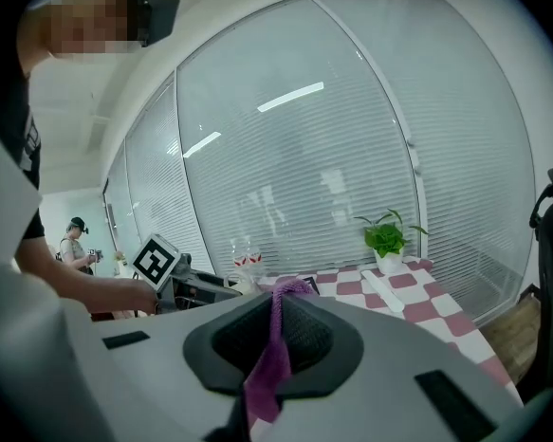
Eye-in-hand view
1. does the surface at [388, 172] sit further than 20 cm away from the lens
[A] Yes
[B] No
[A]
2. How far into the scene is the surface at [389, 249], counting from the camera?
[A] 64 cm
[B] 113 cm
[C] 37 cm
[D] 199 cm
[C]
3. camera to the surface at [237, 263] distance pls
[A] 61 cm
[B] 115 cm
[A]
4. Would the surface at [317, 258] be farther from the viewpoint than the surface at [211, 253]?
[A] Yes
[B] No
[B]
